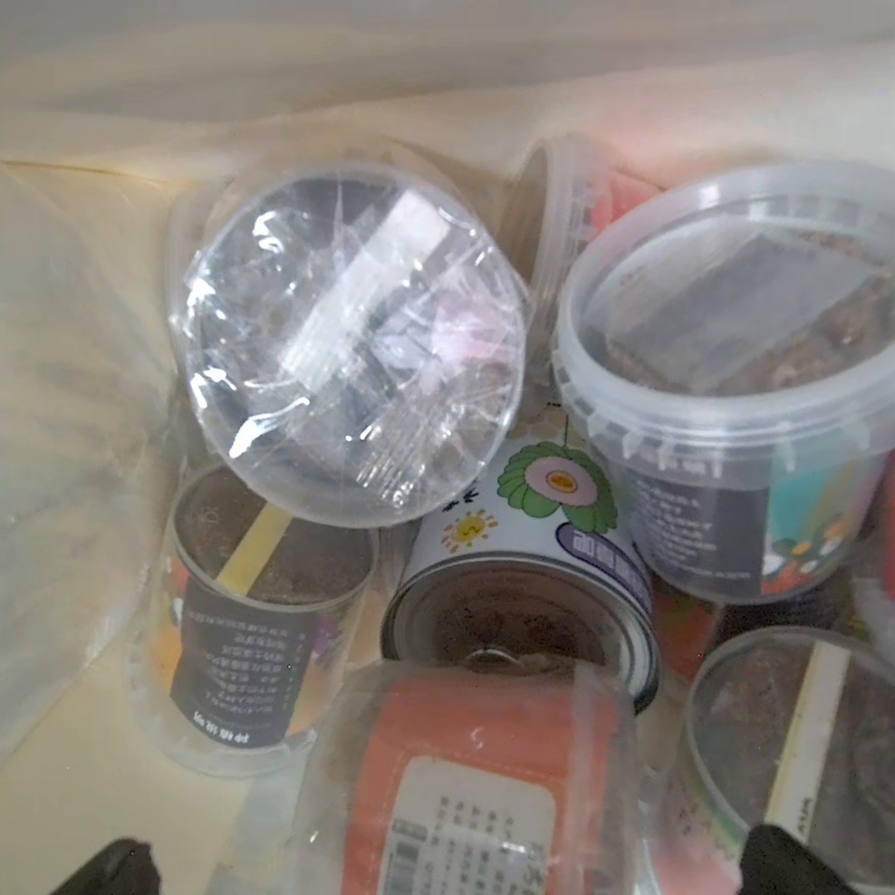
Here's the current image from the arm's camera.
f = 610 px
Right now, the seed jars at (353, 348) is 4 inches from the gripper tips.
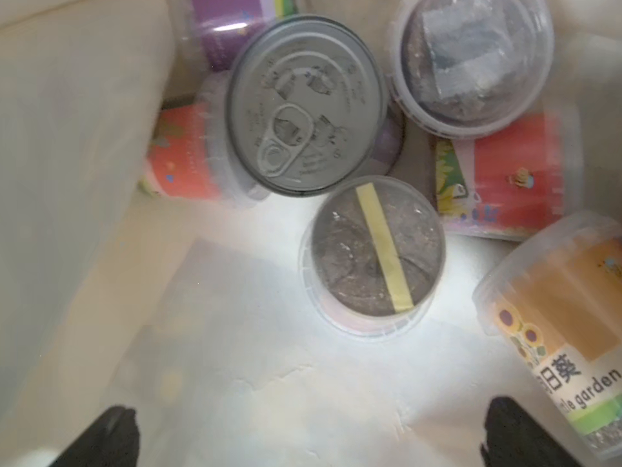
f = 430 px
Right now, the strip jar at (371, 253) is 4 inches from the gripper tips.
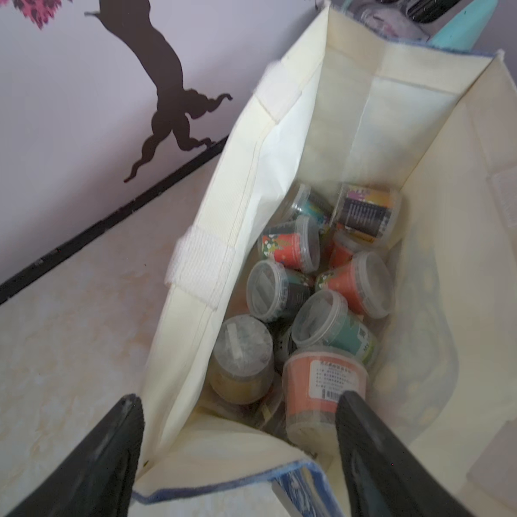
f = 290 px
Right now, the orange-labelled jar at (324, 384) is 7 inches from the gripper tips.
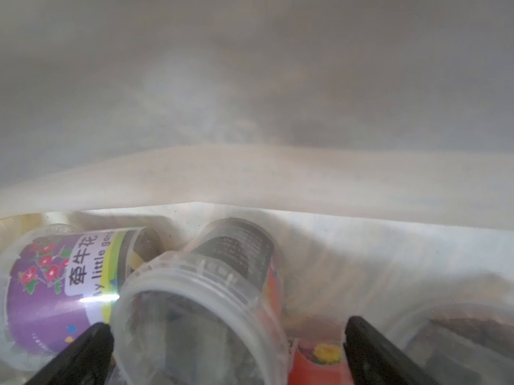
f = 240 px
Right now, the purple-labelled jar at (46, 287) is 4 inches from the gripper tips.
